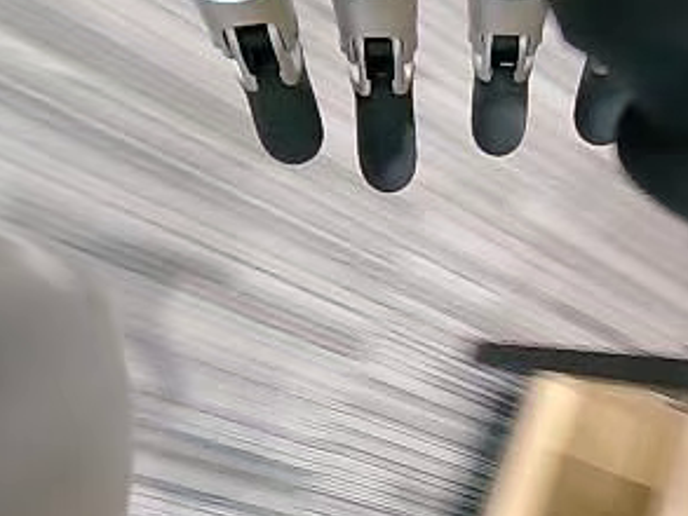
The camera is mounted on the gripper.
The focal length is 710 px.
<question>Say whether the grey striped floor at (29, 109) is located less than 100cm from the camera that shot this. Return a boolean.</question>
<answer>true</answer>
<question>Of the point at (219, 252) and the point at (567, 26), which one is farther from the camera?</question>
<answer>point at (219, 252)</answer>
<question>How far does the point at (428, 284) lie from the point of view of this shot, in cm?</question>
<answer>65.9</answer>
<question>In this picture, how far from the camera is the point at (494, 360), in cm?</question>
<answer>63.8</answer>
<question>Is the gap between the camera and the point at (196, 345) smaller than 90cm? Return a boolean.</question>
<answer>true</answer>
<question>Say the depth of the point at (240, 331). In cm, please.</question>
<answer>59.2</answer>
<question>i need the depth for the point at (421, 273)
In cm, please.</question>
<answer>65.7</answer>
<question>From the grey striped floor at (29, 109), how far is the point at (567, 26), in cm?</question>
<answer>55.0</answer>
